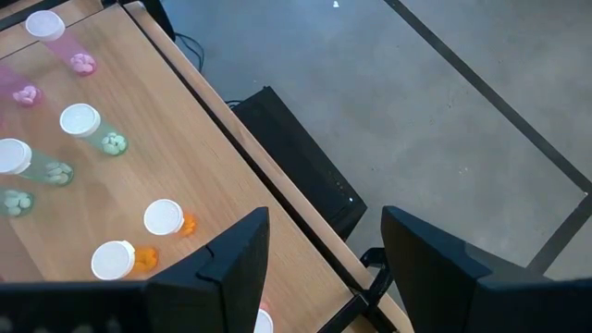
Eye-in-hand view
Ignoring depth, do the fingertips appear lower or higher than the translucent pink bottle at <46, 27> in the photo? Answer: The fingertips are lower in the photo.
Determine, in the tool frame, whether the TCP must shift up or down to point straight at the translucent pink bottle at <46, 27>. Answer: It's up.
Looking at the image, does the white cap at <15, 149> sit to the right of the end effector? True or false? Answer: False.
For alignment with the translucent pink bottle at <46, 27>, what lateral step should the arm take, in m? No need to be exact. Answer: Roughly 0.23 meters left.
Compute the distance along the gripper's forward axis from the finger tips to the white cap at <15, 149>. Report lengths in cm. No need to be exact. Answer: 11 centimeters in the pointing direction.
